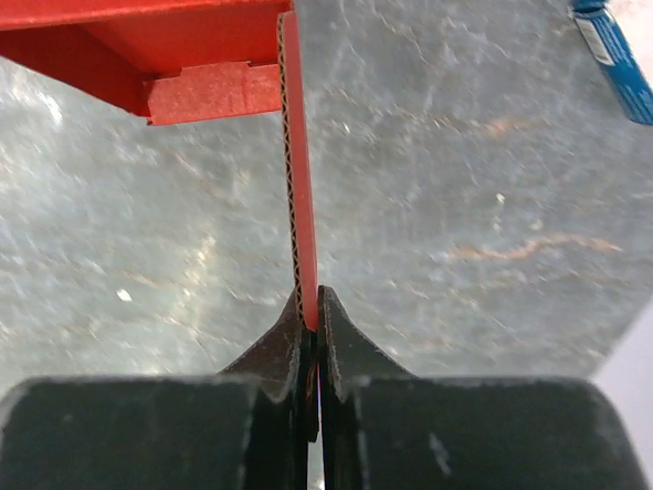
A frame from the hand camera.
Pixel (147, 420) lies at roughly 0.032 meters from the camera.
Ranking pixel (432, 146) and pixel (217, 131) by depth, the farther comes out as pixel (432, 146).
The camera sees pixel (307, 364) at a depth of 0.083 meters.
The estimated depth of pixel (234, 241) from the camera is 0.298 meters.
